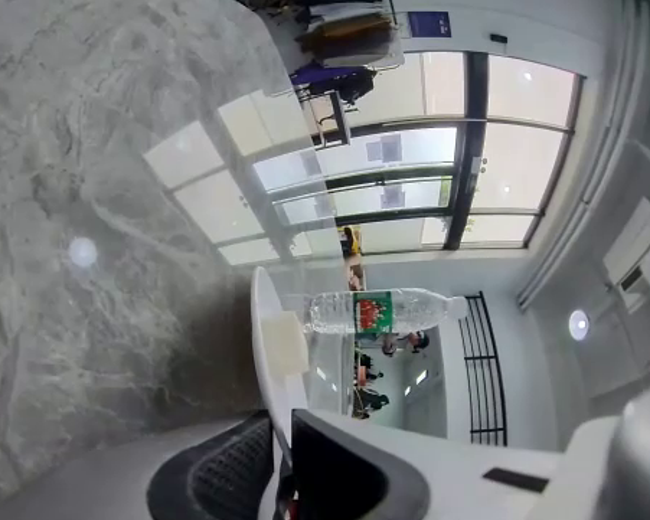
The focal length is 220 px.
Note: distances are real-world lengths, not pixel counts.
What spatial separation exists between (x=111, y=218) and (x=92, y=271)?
25 mm

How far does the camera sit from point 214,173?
13.9 cm

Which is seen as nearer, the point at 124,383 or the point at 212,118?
the point at 124,383

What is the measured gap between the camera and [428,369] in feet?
16.252

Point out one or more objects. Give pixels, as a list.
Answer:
- food block (283, 347)

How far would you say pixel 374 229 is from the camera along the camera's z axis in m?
4.527

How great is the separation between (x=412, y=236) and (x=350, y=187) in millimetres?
1726

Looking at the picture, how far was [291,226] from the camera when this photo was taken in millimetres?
290

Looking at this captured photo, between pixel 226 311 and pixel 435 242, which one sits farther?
pixel 435 242

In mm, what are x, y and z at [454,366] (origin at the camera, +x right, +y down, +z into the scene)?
(2850, 2123, 4064)

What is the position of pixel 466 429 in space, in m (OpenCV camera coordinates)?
(2.958, 3.117, 3.205)

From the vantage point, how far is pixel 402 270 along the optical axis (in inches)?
188.86

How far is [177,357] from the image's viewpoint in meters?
0.088

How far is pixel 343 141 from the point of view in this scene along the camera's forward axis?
2.878m

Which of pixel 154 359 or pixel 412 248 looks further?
pixel 412 248

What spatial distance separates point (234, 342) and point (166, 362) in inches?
2.38

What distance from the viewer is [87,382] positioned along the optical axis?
0.136 feet

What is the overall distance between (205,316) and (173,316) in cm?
2.5
